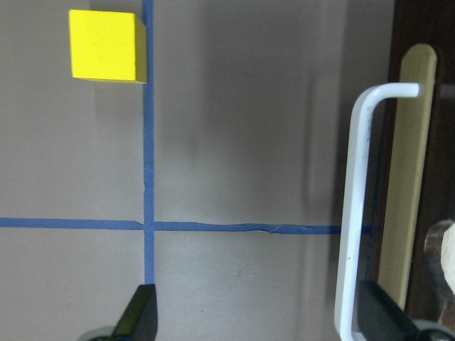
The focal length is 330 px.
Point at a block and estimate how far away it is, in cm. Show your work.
Location: (108, 42)
Endpoints: (70, 44), (145, 48)
Span in the image = sqrt((145 - 70)**2 + (48 - 44)**2) = 75 px
Actual span ~ 6.1 cm
Distance from the camera = focal length * actual span / span in the image = 330 * 6.1 / 75 = 26.8 cm
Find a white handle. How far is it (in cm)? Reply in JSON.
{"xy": [372, 96], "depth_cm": 17.6}
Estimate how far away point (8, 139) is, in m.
0.31
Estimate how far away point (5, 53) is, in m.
0.30
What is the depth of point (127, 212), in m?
0.34
